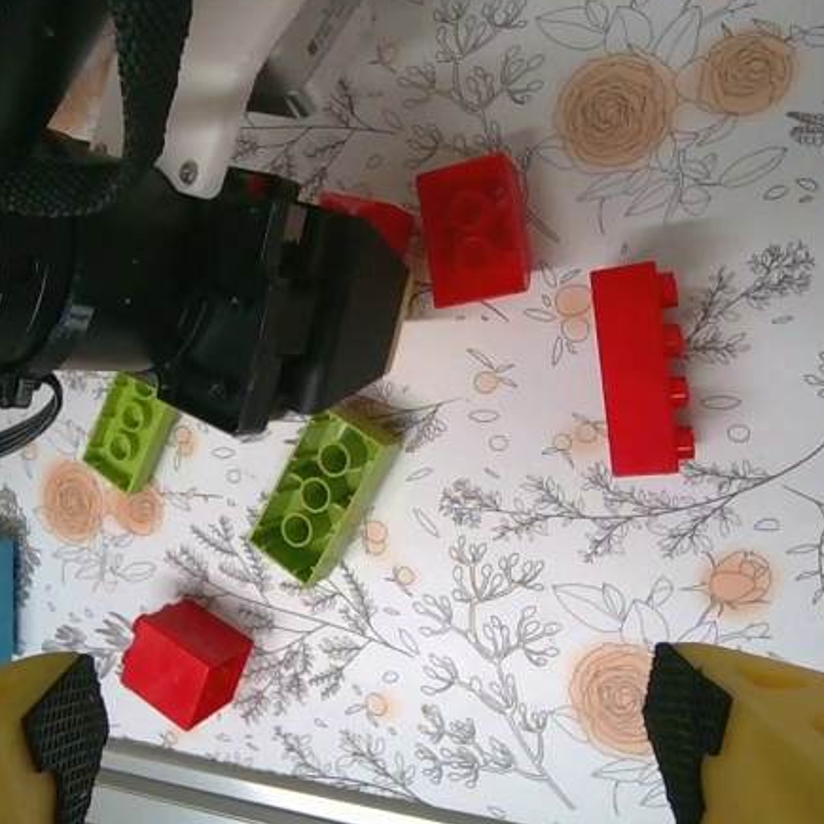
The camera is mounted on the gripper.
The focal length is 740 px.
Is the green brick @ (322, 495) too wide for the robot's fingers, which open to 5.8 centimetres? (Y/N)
N.

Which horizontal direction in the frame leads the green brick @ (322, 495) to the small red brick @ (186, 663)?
Left.

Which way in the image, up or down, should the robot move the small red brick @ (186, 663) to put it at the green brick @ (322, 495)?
Up.

